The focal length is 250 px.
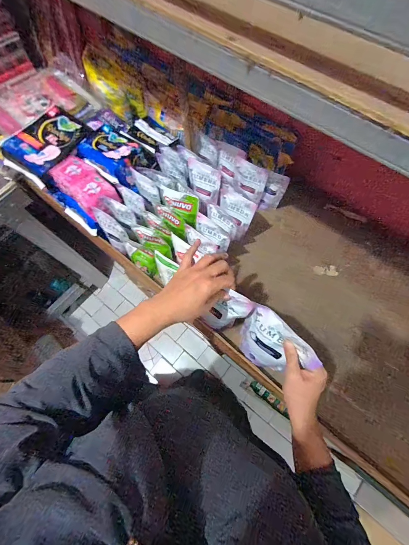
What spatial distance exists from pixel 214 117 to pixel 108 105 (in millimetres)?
334

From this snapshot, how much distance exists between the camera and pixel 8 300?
1031 mm

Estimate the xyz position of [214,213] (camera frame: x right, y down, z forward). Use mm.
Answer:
(24, -132, 570)

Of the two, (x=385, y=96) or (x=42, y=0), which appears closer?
(x=385, y=96)

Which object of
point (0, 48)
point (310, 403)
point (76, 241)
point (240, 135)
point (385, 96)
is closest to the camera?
point (385, 96)

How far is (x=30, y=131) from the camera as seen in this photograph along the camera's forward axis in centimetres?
61.4

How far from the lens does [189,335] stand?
4.431ft

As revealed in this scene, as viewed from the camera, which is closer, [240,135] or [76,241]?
[240,135]

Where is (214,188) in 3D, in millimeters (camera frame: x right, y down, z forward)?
(25, -202, 609)

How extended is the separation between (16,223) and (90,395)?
2.613ft

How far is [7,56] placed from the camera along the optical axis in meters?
0.724

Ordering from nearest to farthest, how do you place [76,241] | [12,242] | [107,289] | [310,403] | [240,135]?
[310,403] < [240,135] < [12,242] < [76,241] < [107,289]

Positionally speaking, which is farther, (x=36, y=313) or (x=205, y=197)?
(x=36, y=313)

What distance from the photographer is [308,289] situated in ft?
2.036

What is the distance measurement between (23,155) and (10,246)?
429 millimetres

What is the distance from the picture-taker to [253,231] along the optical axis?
26.31 inches

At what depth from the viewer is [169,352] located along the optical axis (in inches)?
52.54

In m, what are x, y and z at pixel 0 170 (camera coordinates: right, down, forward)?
(-0.545, -0.272, 0.675)

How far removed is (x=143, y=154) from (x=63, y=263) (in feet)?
2.649

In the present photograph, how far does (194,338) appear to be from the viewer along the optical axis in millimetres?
1342

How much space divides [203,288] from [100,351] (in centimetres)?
16.0

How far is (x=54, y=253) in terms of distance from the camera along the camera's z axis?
110.4 cm

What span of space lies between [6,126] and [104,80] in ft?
1.028
